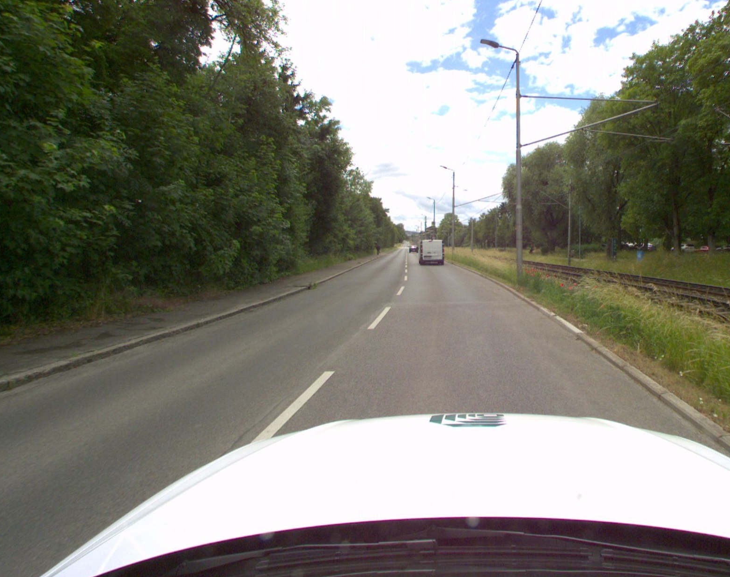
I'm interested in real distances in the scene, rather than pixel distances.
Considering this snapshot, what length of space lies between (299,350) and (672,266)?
30443 mm

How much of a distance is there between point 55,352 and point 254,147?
1381 cm

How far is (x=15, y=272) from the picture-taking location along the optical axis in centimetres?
838

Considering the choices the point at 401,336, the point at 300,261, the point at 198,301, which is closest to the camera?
the point at 401,336

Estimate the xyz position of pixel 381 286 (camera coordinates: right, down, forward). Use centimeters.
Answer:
(76, -8, 1760)

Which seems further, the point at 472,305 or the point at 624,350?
the point at 472,305

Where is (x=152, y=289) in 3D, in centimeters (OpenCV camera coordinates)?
(-517, -5, 1299)

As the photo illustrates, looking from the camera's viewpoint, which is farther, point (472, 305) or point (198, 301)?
point (198, 301)

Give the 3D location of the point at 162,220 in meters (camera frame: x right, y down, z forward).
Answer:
(-4.40, -1.58, 11.38)

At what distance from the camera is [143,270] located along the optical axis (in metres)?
12.0

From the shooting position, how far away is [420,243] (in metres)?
36.6

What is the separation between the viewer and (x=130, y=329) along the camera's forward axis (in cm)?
934

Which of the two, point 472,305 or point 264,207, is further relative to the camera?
point 264,207

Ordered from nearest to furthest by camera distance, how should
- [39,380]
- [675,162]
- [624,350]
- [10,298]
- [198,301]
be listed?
[624,350] → [39,380] → [10,298] → [198,301] → [675,162]

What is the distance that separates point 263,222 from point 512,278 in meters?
9.05

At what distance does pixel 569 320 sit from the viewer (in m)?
7.99

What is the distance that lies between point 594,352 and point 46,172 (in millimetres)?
8379

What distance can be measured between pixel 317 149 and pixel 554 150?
48.7m

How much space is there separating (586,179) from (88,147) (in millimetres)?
46887

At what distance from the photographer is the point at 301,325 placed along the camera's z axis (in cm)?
963

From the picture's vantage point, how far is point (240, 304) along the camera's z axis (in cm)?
1276

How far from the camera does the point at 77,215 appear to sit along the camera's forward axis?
8.62 m

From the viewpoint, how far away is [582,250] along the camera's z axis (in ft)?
174
